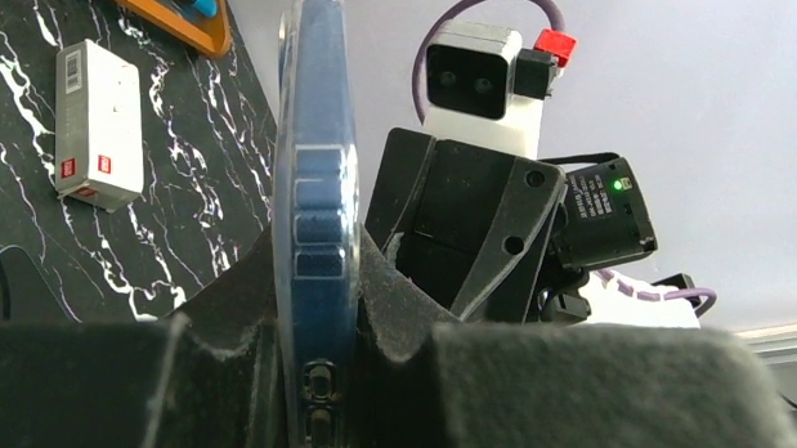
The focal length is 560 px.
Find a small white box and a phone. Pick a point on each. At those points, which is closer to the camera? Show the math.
Small white box: pixel (99, 143), depth ≈ 39.0 cm
Phone: pixel (1, 294), depth ≈ 32.1 cm
Compare the depths: 32.1 < 39.0
Answer: phone
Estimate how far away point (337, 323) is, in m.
0.080
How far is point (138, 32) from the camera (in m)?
0.527
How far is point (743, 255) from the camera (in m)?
0.711
